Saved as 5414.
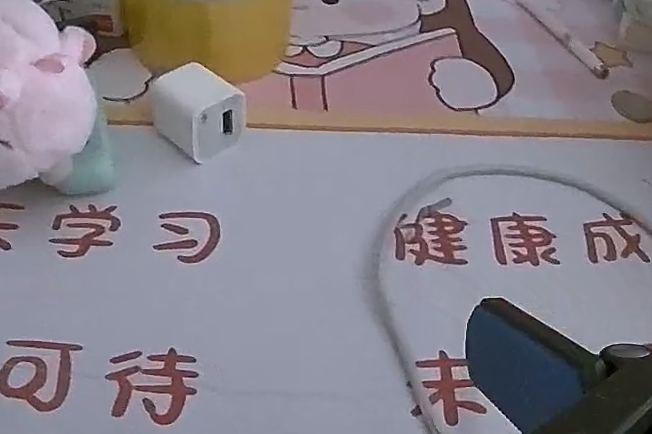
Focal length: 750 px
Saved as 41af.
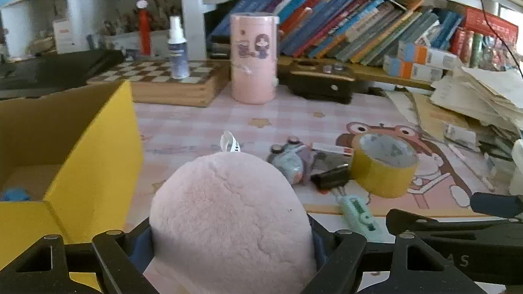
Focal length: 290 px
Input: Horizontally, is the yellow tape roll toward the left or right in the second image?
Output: right
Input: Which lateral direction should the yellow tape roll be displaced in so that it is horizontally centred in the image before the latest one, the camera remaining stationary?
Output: right
